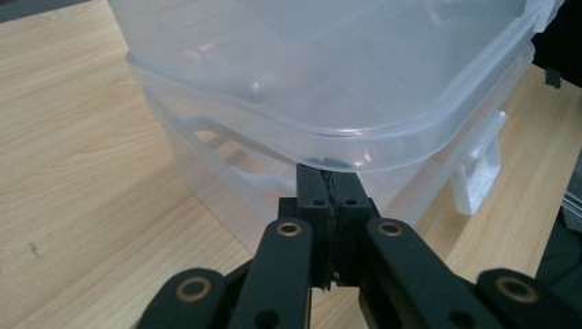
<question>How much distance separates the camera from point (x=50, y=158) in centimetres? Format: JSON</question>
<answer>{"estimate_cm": 26.2}</answer>
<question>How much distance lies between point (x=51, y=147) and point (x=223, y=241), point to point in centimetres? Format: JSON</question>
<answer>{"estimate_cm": 18.2}</answer>
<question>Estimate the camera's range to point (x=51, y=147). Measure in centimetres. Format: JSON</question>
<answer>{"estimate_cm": 26.8}</answer>
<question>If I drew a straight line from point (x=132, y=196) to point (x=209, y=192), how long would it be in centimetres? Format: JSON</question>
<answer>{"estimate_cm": 7.2}</answer>
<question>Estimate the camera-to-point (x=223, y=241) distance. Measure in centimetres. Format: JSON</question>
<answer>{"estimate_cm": 24.2}</answer>
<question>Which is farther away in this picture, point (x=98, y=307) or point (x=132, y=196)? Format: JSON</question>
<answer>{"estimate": "point (x=132, y=196)"}</answer>
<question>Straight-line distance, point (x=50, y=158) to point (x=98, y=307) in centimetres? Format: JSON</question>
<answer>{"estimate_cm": 14.4}</answer>
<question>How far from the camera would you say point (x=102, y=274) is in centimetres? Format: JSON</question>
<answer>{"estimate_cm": 21.5}</answer>
